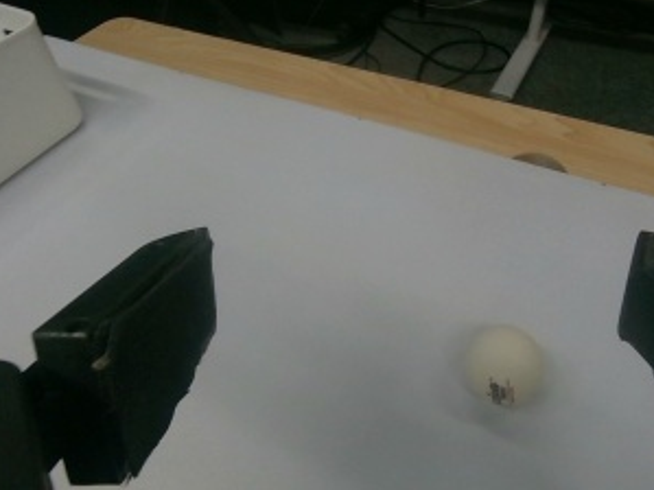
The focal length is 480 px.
Query: Depth reading at the white ball?
Result: Approx. 0.233 meters.
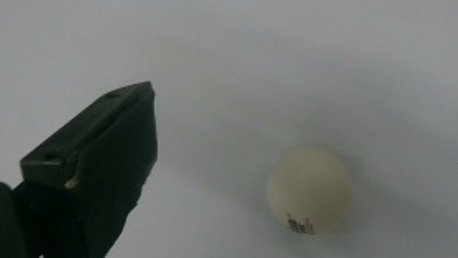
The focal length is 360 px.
Query: Depth reading at the white ball?
Result: Approx. 0.157 meters.
